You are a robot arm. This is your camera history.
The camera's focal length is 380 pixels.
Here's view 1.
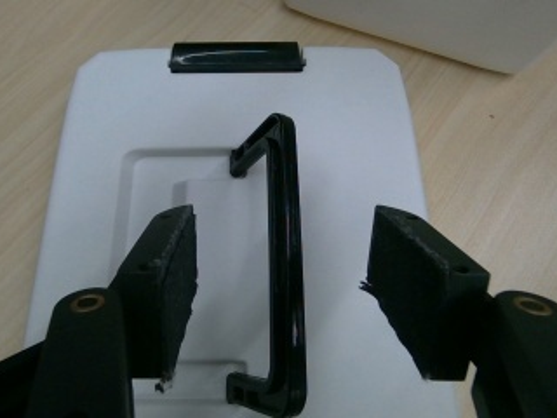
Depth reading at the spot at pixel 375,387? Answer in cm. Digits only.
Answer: 15.3
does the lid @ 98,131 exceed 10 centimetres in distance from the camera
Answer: Yes
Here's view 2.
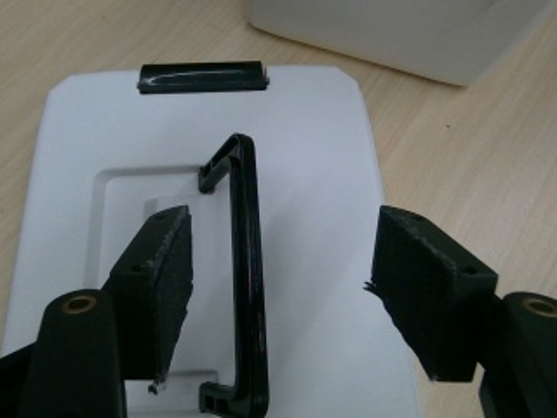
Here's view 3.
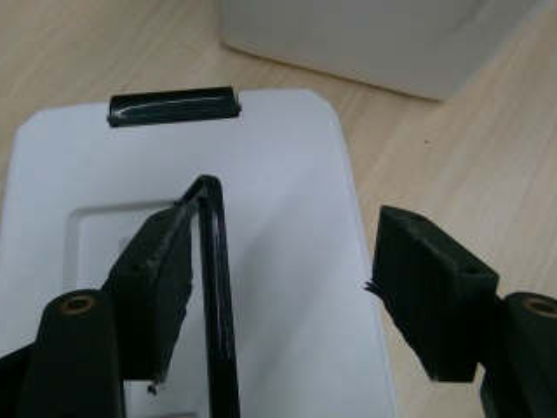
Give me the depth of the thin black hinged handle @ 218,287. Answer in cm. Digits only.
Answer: 12.7
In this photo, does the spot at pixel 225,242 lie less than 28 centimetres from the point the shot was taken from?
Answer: Yes
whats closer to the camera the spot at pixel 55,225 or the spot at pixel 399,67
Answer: spot at pixel 55,225
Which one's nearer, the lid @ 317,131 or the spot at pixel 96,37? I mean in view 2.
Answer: lid @ 317,131
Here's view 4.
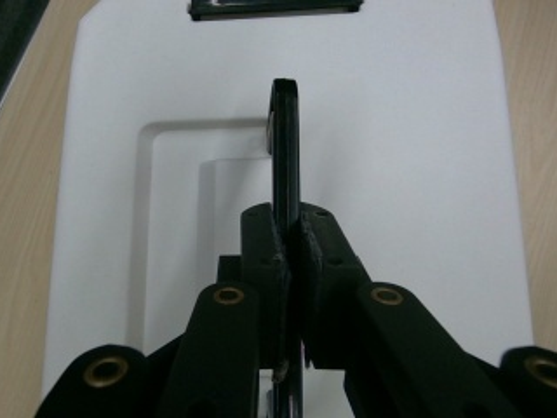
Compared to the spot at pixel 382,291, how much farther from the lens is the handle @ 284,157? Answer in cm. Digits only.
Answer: 2.6
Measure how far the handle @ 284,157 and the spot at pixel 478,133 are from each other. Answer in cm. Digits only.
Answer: 7.1
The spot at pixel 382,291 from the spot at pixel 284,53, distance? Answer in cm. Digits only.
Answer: 10.2
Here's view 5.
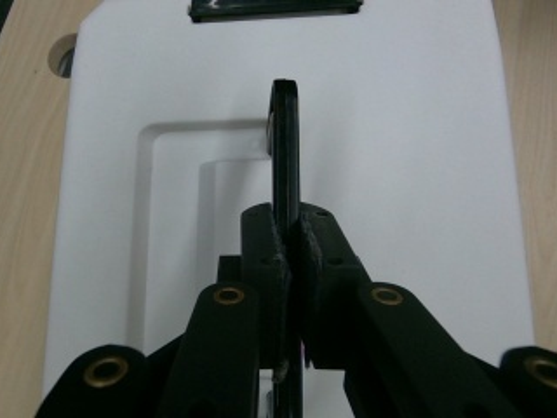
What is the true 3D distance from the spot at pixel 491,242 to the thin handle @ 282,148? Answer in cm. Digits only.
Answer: 7.2
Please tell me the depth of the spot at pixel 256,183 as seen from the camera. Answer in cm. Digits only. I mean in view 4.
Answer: 13.6
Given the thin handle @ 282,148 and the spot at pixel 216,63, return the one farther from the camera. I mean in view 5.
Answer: spot at pixel 216,63
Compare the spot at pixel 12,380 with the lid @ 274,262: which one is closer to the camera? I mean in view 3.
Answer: spot at pixel 12,380
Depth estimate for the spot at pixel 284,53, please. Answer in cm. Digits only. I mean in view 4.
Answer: 14.2
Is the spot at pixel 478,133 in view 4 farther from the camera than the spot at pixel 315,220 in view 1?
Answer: No
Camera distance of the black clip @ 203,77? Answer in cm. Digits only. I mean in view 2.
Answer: 19.9
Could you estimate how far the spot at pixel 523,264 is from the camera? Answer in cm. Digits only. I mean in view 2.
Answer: 21.2
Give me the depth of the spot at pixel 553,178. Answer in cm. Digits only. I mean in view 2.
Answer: 23.1
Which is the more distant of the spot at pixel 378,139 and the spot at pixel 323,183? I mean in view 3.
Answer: spot at pixel 378,139
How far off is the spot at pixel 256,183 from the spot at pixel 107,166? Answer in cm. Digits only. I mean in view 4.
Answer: 5.7
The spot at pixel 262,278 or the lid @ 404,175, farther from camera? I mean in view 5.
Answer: lid @ 404,175
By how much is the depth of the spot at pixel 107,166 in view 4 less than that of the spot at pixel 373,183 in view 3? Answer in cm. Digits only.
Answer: 8.5
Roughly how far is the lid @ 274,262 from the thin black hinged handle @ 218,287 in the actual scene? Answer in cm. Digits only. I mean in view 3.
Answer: 5.4
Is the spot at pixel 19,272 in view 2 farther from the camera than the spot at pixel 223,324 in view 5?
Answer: Yes
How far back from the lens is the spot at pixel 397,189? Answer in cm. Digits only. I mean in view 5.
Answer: 12.9
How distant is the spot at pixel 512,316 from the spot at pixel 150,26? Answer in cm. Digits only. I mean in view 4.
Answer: 16.3
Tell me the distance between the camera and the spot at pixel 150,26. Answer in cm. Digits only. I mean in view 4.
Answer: 15.0
